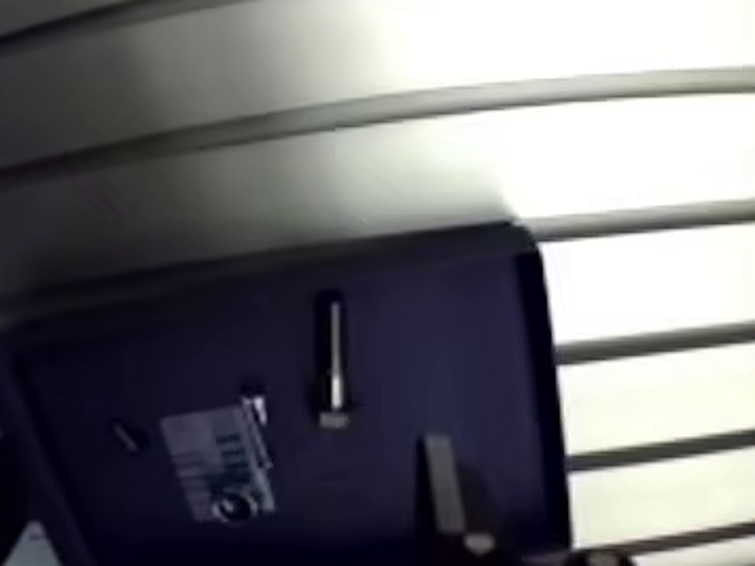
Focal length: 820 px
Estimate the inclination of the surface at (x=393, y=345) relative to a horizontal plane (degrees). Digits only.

2

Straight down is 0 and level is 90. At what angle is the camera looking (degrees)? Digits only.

19

